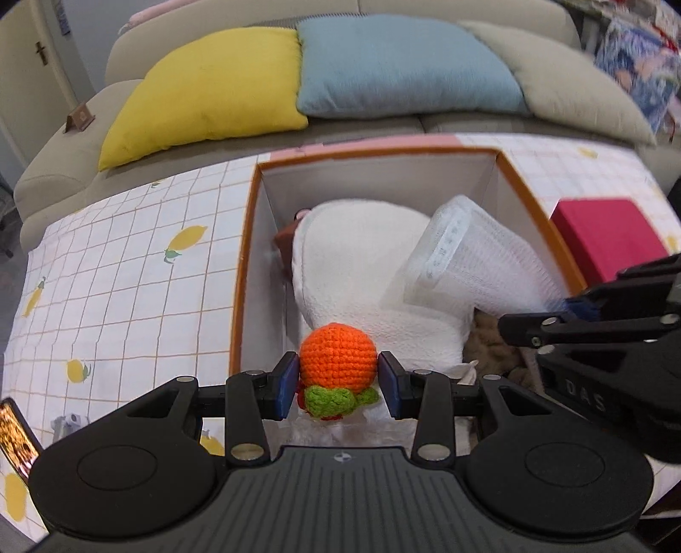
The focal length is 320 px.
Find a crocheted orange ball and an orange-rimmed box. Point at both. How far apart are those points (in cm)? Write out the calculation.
Crocheted orange ball: pixel (336, 356), depth ~ 14.3 cm
Orange-rimmed box: pixel (419, 177), depth ~ 26.6 cm
Offset across the image ~ 14.7 cm
Depth offset = 26.6 - 14.3 = 12.3 cm
Distance = sqrt(offset across the image**2 + depth offset**2) = sqrt(14.7**2 + 12.3**2) = 19.2 cm
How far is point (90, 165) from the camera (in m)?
0.537
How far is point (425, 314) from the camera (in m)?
0.181
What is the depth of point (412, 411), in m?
0.102
